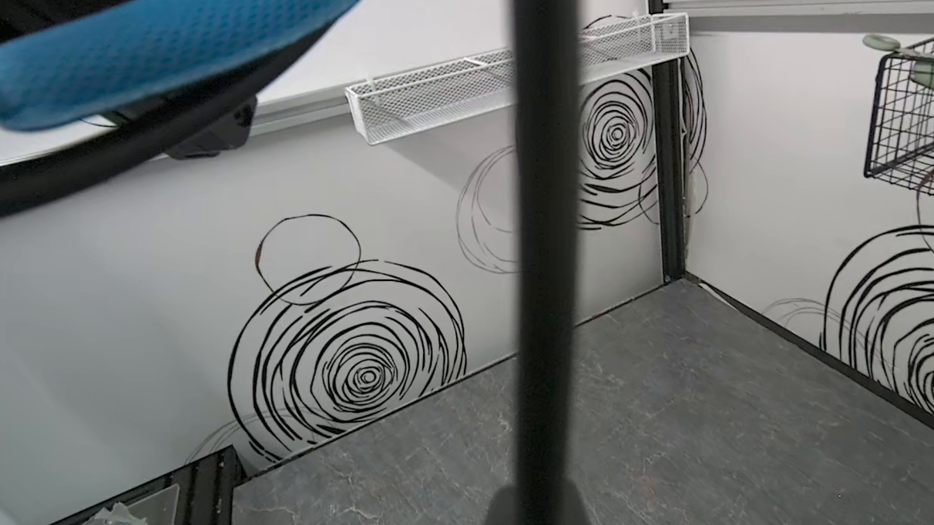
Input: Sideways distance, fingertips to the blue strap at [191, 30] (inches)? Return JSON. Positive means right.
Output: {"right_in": -2.2}
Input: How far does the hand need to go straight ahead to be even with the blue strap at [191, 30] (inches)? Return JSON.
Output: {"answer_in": 1.1}
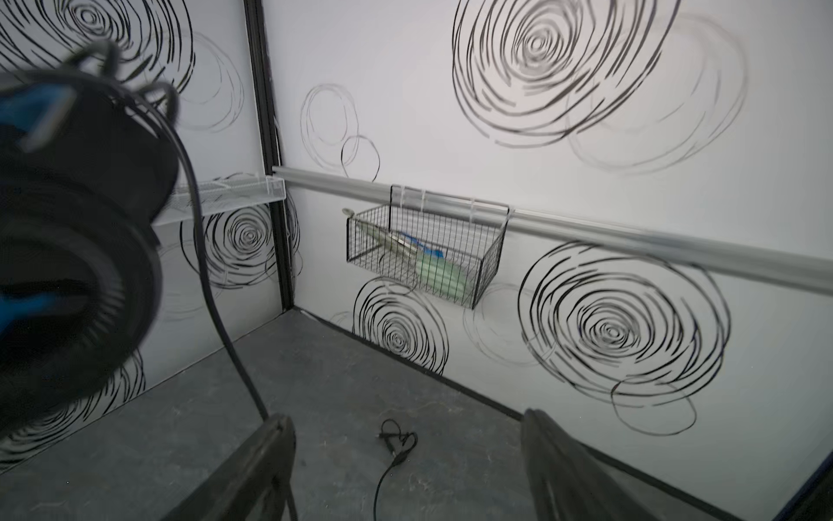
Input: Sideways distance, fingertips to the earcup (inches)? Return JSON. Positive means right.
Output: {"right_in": -5.5}
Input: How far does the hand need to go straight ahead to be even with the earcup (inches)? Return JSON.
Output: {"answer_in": 1.2}
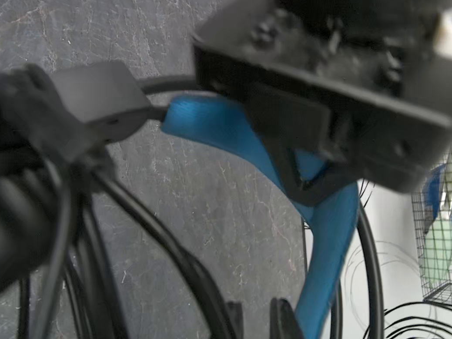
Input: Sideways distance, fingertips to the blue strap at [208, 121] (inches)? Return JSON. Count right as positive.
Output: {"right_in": -0.8}
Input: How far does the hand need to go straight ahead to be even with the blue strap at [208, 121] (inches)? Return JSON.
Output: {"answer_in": 2.3}
